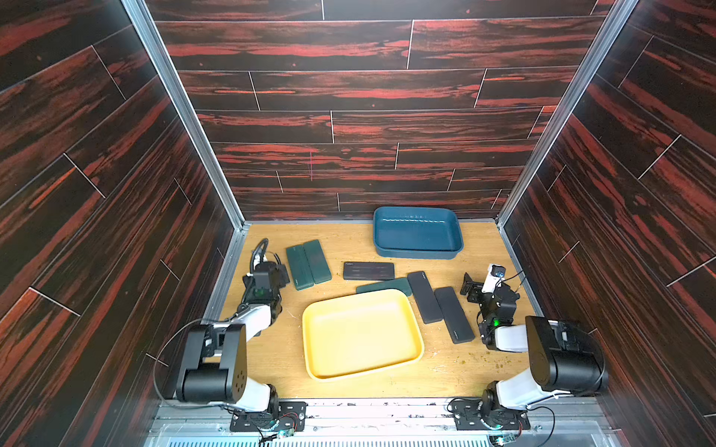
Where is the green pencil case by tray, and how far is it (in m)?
(402, 283), 1.029 m
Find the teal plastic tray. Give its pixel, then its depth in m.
(423, 233), 1.166 m
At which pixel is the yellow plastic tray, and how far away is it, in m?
(358, 334), 0.887 m
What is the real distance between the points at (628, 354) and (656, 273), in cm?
21.8
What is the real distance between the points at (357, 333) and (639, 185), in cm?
82.3
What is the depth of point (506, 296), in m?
0.718
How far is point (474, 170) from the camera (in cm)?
104.0
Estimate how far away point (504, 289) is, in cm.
73.8
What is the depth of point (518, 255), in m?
1.133
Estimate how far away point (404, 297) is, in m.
0.916
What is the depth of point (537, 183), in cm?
101.0
